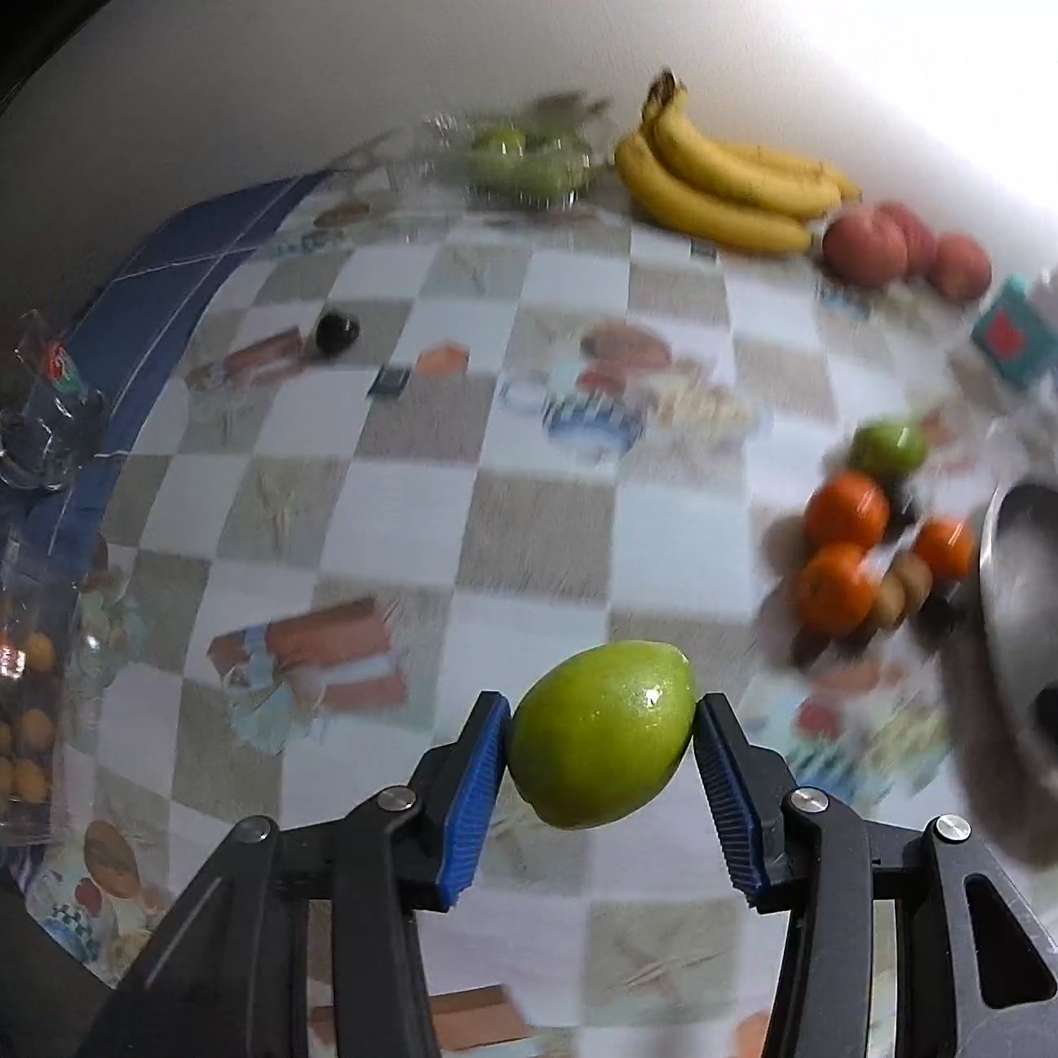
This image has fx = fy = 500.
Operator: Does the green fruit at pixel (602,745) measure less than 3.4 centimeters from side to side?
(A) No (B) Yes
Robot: (A)
